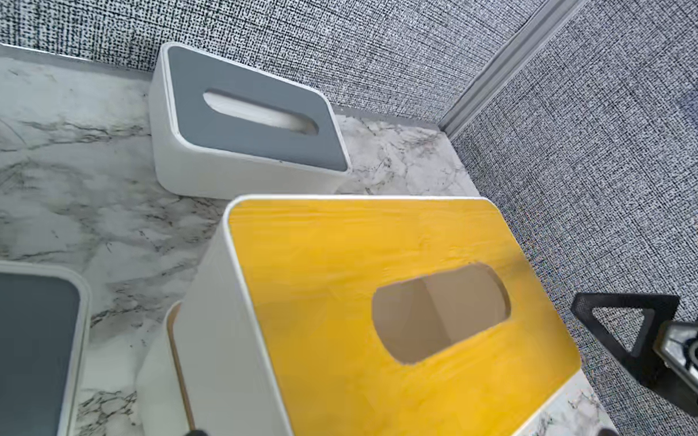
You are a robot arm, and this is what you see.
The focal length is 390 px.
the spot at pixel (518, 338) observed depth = 20.5 cm
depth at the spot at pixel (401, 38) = 57.6 cm
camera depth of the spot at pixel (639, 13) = 56.4 cm
